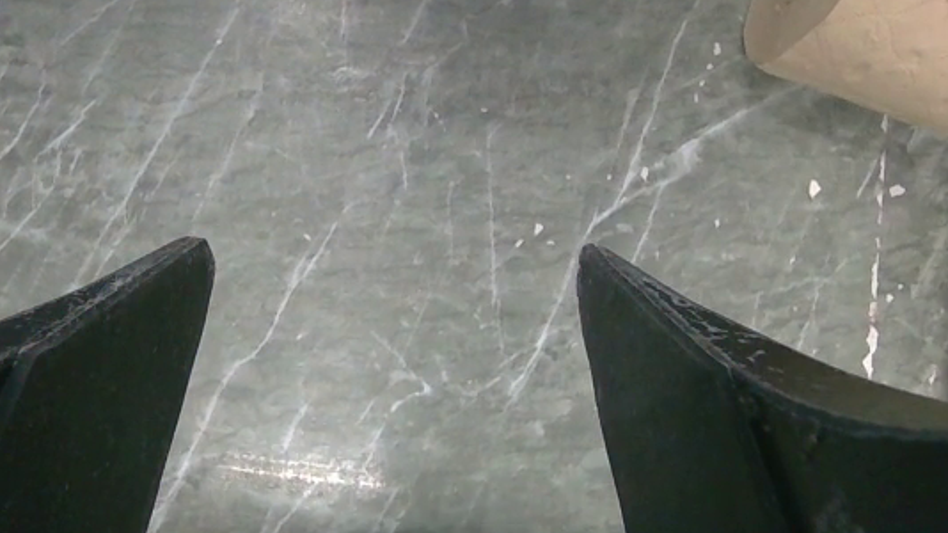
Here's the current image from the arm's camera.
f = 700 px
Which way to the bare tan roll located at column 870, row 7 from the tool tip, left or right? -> Right
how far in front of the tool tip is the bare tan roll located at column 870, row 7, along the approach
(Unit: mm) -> 170 mm
